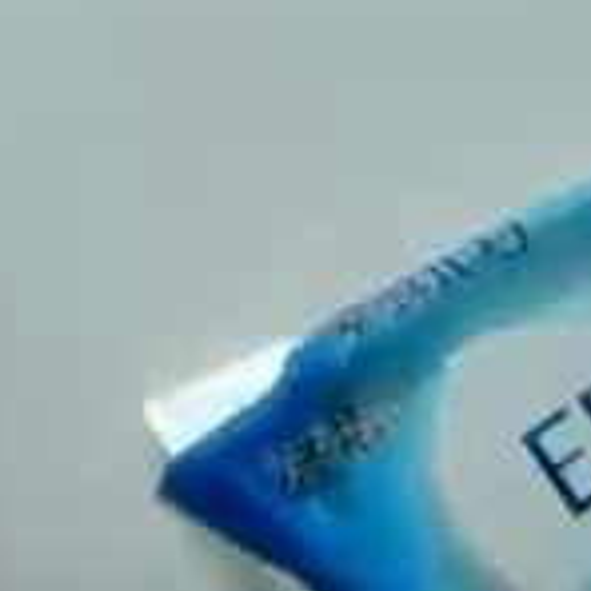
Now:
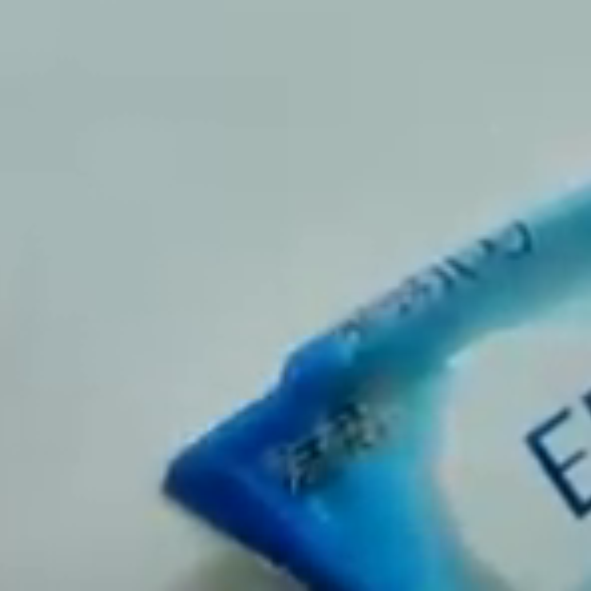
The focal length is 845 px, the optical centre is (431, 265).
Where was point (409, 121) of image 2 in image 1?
[360, 124]
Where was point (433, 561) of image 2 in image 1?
moved
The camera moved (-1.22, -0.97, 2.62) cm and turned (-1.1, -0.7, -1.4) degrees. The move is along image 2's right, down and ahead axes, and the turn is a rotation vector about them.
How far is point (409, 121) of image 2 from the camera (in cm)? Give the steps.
In image 1: (360, 124)
Lens distortion: small
With the camera's turn undone = (360, 124) rotated by (1.1, 0.7, 1.4) degrees = (374, 106)
Shift in x = 374 - 409 = -35 px
Pixels from centre = 374 - 431 = -57 px
Depth = (focal length × move right - pixels from centre × move ahead) / shift = (845 × (-1.22) - (-57) × 2.62) / (-35) = (-1030.9 - (-149.34)) / (-35) = -881.56 / (-35) = 25.2 cm
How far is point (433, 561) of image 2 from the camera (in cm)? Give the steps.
In image 1: it moved, so can't triangulate
Depth ≈ 12.1 cm
